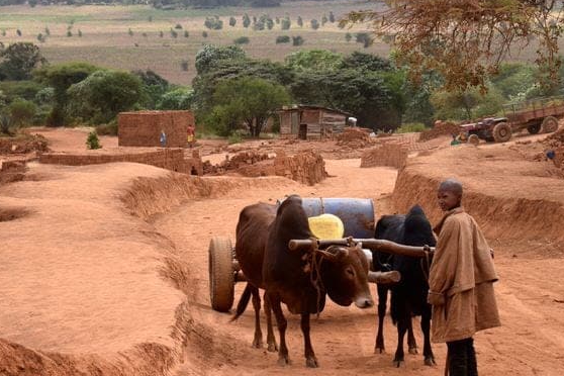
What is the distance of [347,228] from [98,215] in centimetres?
599

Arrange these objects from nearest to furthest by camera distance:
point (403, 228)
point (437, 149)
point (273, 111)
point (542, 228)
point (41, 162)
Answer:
point (403, 228) < point (542, 228) < point (41, 162) < point (437, 149) < point (273, 111)

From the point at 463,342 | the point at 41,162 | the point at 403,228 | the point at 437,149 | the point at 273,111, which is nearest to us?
the point at 463,342

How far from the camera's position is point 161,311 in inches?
454

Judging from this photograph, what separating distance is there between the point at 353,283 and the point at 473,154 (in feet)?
71.3

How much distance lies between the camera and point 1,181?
86.5ft

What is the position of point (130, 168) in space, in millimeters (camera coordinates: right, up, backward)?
(-3804, 496, -28931)

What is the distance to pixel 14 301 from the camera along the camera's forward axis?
12.1m

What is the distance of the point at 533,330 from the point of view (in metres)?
12.9

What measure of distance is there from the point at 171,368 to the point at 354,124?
177ft

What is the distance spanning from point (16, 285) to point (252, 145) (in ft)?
143

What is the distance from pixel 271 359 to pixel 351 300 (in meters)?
1.50

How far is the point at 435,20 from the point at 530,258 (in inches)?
229

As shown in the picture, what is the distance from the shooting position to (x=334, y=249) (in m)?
10.6

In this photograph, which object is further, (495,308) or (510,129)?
(510,129)

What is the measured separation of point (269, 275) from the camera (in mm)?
11286

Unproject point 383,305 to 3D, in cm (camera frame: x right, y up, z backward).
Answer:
(103, -119, -1162)

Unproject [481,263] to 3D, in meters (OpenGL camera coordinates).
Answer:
(1.64, -0.62, -9.43)

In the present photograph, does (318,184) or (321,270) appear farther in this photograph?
(318,184)

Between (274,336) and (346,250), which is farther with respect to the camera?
(274,336)

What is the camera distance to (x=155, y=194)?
27005 mm

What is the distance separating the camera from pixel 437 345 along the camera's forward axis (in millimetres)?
12451

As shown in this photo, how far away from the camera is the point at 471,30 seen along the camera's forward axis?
2224cm
